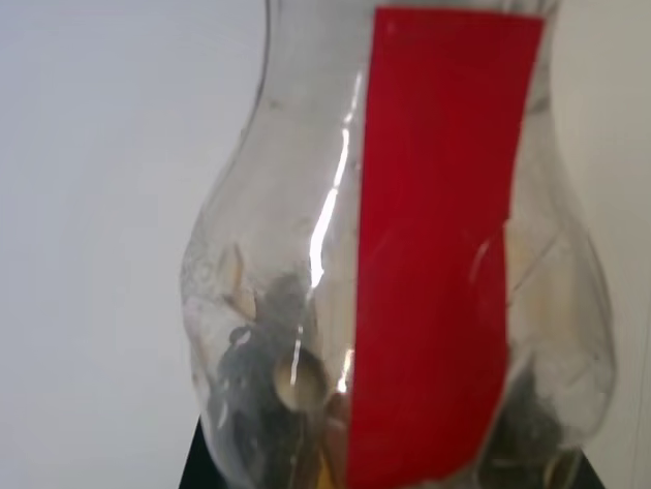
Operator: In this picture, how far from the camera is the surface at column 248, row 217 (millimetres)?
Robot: 189 millimetres from the camera.
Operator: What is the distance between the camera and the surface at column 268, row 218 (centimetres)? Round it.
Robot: About 19 centimetres from the camera.
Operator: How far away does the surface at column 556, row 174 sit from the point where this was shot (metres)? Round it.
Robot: Depth: 0.19 metres.
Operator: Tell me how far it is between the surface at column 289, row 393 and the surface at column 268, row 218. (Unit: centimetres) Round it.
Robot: Close to 13 centimetres.
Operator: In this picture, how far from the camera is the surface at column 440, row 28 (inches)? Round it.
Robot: 7 inches or so.
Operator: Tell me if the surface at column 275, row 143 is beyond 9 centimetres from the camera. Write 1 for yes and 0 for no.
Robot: 1
